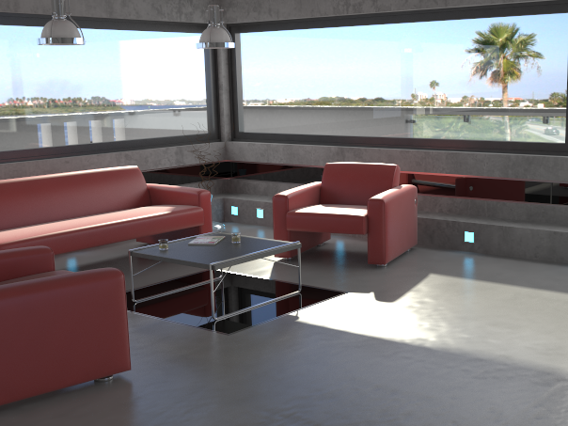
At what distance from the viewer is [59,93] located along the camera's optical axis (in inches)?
365

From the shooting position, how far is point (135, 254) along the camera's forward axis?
6765mm

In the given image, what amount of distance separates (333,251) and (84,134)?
3.16 meters

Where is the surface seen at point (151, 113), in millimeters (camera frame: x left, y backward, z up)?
(1582, -10239, 1198)

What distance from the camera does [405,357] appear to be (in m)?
5.26

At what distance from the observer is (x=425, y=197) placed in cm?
909

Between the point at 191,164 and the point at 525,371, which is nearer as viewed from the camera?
the point at 525,371

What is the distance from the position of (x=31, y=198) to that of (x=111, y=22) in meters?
2.65

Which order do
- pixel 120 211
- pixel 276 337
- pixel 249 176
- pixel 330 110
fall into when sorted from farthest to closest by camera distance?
pixel 249 176, pixel 330 110, pixel 120 211, pixel 276 337

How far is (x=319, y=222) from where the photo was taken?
309 inches

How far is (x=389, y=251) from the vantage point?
7776mm

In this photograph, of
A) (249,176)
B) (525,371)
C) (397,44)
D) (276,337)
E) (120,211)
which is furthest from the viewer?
(249,176)

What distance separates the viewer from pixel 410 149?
916cm

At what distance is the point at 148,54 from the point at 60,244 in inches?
143

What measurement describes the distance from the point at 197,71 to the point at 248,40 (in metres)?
0.75

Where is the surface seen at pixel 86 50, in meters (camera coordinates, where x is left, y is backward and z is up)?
(2.18, -9.48, 1.80)

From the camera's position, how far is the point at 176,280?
7571mm

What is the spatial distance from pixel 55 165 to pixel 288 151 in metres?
2.76

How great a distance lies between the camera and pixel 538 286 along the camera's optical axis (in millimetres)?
6904

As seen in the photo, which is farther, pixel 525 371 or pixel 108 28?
pixel 108 28

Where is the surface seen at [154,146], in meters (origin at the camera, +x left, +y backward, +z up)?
(1.55, -10.22, 0.80)

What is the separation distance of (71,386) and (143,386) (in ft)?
1.41

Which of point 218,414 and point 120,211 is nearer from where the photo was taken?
point 218,414
